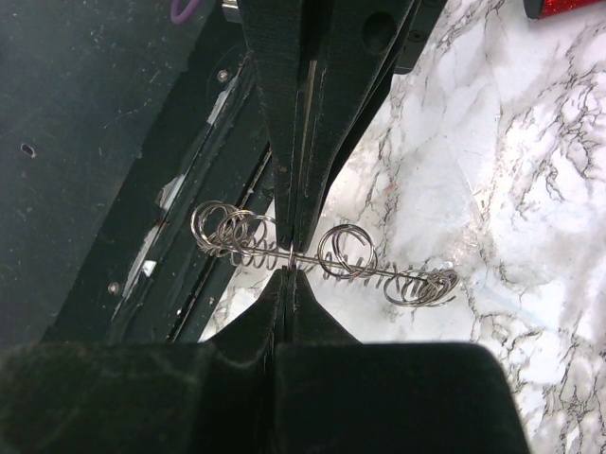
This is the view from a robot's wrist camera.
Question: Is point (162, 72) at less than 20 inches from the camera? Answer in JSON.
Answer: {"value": true}

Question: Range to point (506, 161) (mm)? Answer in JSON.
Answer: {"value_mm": 306}

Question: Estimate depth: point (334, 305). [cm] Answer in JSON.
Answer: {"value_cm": 32.4}

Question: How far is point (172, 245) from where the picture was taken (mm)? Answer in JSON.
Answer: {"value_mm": 366}

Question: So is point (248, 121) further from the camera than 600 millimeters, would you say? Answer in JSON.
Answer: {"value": false}

